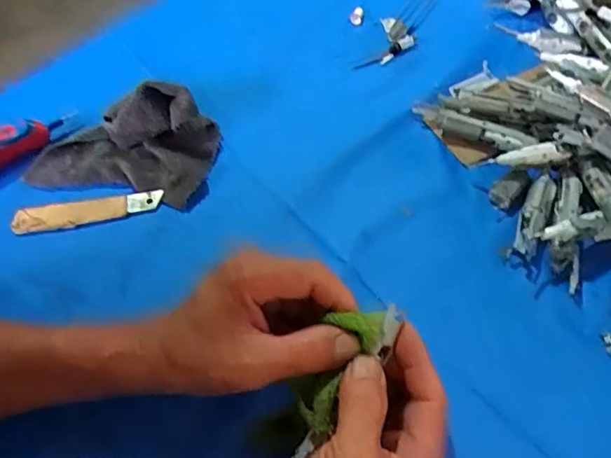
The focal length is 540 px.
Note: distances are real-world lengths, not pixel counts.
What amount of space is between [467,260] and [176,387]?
246 millimetres

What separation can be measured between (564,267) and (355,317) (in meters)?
0.205

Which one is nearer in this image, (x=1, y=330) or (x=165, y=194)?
(x=1, y=330)

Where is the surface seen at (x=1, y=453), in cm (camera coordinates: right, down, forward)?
(-19.9, 14.6, 35.5)

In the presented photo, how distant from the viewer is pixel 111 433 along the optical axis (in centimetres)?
36.4

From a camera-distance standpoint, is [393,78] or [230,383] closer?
[230,383]

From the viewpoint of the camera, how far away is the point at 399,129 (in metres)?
0.501

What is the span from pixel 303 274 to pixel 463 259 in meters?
0.178

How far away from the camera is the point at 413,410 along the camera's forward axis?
310 mm

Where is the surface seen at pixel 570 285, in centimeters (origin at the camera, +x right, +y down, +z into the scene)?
(20.1, 4.3, 41.3)

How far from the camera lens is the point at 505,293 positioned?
0.423 metres

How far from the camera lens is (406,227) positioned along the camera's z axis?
17.87 inches

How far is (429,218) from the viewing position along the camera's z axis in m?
0.457

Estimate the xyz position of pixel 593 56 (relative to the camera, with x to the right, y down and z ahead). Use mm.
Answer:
(263, -158, 498)

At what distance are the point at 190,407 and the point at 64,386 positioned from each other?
0.265 feet

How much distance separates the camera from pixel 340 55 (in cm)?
56.6

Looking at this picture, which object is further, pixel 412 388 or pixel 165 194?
pixel 165 194

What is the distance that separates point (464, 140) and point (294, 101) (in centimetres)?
20.4

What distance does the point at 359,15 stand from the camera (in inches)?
23.27

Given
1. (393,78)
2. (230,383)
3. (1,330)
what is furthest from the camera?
(393,78)

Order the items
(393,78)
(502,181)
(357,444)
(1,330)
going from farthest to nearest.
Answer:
(393,78) > (502,181) > (1,330) > (357,444)

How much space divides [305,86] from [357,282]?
26.6 centimetres

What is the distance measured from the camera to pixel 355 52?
563 mm
